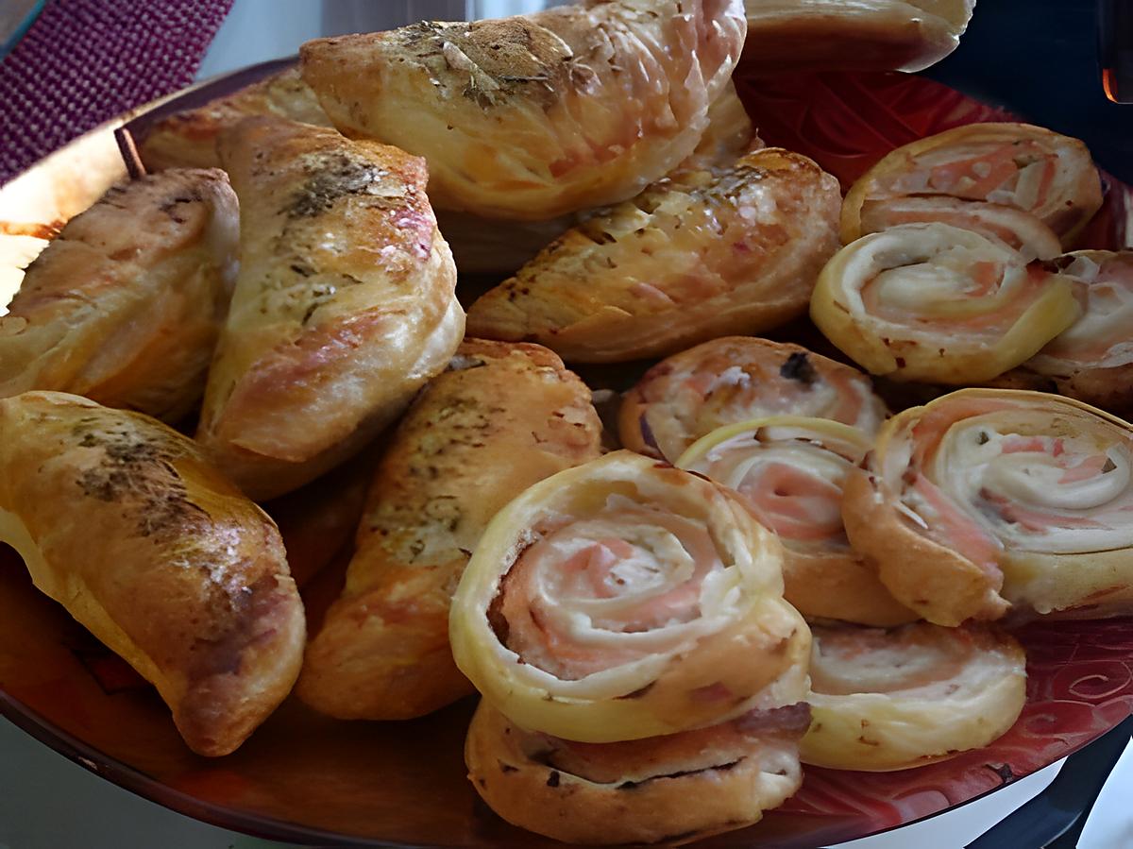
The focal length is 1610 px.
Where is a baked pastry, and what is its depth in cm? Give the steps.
Pixel: (323, 301)
Edge pixels: (289, 488), (350, 142)
Apparent size = √((350 − 289)² + (488 − 142)²) = 351 px
Real size ≈ 8.2 cm
Distance from the camera = focal length × real size / apparent size = 1610 × 8.2 / 351 = 37.6 cm
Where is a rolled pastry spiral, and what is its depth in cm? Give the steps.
Pixel: (623, 604)
Edge pixels: (453, 611), (783, 601)
Apparent size = √((783 − 453)² + (611 − 601)²) = 330 px
Real size ≈ 6.6 cm
Distance from the camera = focal length × real size / apparent size = 1610 × 6.6 / 330 = 32.2 cm
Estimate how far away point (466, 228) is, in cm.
45.0
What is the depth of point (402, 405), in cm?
38.4
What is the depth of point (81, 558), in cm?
34.3
